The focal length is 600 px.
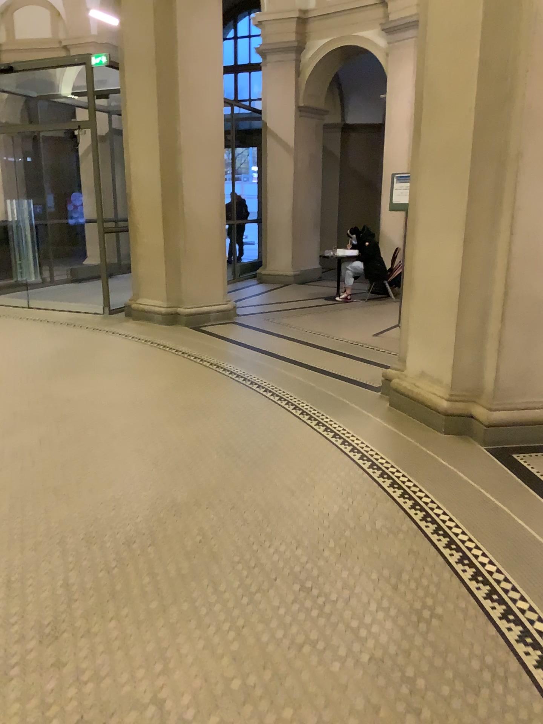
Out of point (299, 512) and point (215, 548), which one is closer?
point (215, 548)

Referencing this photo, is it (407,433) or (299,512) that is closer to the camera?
(299,512)

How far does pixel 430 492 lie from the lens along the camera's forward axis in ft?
10.5

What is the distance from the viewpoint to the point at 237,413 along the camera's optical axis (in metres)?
4.38

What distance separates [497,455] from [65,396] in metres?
3.17

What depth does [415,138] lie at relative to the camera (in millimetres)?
4320

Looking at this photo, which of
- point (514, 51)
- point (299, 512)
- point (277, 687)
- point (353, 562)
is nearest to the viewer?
point (277, 687)

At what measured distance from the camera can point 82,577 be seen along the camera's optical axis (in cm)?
248

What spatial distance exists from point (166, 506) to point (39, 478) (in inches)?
32.2

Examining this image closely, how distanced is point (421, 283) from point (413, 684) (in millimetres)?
2937

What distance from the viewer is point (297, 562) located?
258cm

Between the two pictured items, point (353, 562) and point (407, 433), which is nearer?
point (353, 562)

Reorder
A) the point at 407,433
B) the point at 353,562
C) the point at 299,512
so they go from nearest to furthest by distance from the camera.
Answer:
the point at 353,562
the point at 299,512
the point at 407,433

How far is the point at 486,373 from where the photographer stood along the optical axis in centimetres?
387

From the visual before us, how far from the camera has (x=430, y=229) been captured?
4172mm

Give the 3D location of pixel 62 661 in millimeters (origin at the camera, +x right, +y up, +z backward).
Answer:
(-702, -1038, -2021)

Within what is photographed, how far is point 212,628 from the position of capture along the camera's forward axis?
2186mm

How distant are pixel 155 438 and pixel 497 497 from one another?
6.90 ft

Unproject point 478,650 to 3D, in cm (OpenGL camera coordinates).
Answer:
(72, -103, -208)

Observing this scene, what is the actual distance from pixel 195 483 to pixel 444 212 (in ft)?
7.76

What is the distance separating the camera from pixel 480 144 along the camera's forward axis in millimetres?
3641

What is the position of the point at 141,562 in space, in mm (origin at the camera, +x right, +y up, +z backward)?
(-555, -898, -2578)

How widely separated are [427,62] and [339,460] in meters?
2.68
